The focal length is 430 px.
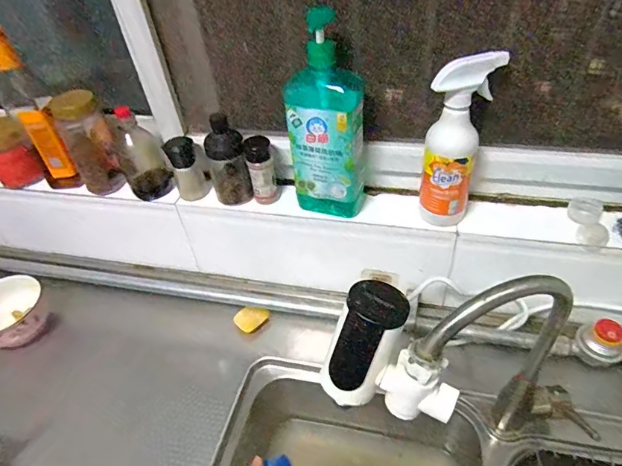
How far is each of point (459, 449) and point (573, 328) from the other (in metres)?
0.263

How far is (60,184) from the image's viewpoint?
2.492 feet

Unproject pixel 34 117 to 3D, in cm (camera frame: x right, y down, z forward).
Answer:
(-43.1, -17.9, 68.1)

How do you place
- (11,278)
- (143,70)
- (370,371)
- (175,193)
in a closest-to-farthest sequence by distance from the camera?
(370,371) < (143,70) < (175,193) < (11,278)

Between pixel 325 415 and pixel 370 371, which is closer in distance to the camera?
pixel 370 371

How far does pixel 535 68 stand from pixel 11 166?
0.856 m

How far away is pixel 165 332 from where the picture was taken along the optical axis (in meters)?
0.899

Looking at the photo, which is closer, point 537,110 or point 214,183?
point 537,110

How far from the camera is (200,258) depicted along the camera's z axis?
80.1cm

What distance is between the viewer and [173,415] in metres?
0.898

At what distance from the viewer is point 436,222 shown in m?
0.623

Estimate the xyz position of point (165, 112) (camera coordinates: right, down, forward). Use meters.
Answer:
(-0.233, -0.194, 0.696)

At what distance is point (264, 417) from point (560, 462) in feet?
1.571

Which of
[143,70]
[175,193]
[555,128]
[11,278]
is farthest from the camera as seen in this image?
[11,278]

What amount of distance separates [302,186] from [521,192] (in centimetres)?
31.4

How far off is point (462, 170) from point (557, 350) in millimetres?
297

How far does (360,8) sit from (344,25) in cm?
2.9

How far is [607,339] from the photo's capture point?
555 mm

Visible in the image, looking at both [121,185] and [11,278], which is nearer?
[121,185]

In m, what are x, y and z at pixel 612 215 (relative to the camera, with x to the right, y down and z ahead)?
(0.415, -0.024, 0.584)

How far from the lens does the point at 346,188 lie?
0.604 m

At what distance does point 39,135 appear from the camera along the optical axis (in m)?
0.702

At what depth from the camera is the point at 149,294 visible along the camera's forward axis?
2.879 feet
